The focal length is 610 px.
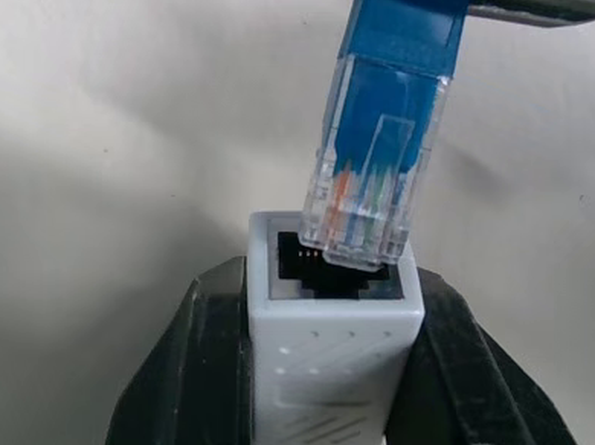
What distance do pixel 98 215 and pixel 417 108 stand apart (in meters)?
0.061

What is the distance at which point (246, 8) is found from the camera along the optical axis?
0.133 m

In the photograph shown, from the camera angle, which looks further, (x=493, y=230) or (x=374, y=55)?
(x=493, y=230)

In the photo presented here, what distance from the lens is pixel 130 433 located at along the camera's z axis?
6.0 cm

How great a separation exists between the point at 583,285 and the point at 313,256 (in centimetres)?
7.6

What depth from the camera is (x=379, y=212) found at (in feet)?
0.215

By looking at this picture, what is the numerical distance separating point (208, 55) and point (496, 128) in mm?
66

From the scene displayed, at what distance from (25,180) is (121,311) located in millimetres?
29

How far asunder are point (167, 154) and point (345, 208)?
55mm

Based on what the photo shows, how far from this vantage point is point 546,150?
14.1 centimetres

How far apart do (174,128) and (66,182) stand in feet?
0.075

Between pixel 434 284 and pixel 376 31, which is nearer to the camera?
pixel 376 31

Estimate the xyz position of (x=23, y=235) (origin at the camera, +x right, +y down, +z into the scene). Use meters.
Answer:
(-0.045, 0.002, 0.095)

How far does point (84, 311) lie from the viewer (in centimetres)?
9.3

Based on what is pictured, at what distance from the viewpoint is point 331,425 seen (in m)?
0.083

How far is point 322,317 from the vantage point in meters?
0.070

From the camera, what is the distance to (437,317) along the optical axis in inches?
2.98

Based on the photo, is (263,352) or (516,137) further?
(516,137)

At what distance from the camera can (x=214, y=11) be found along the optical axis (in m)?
0.130

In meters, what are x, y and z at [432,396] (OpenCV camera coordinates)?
(0.015, 0.020, 0.067)

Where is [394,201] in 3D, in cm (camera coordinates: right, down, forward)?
(1.0, -0.2, 6.6)

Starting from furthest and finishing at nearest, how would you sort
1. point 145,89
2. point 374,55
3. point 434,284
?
point 145,89 → point 434,284 → point 374,55

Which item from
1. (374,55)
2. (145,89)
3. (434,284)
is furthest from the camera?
(145,89)
